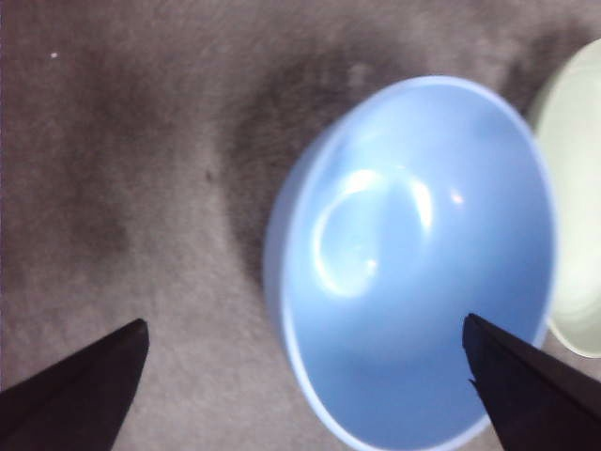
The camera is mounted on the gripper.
> Are the camera and the bowl located at x=413, y=262 separated by more than 10 cm? (yes/no)
Yes
> What depth does the camera see the surface at x=443, y=414 at in cm?
16.2 cm
> Measure the surface at x=57, y=162 to the bowl located at x=413, y=262, straight line. Measure in cm.
15.9 cm
> How distant is the surface at x=443, y=414 from the surface at x=251, y=164 in cm?
12.3 cm
> whats closer to the camera the surface at x=57, y=162 or the surface at x=251, y=164
The surface at x=57, y=162
> How much is the distance from the surface at x=127, y=121 to the surface at x=176, y=205 in cm?
3.4 cm
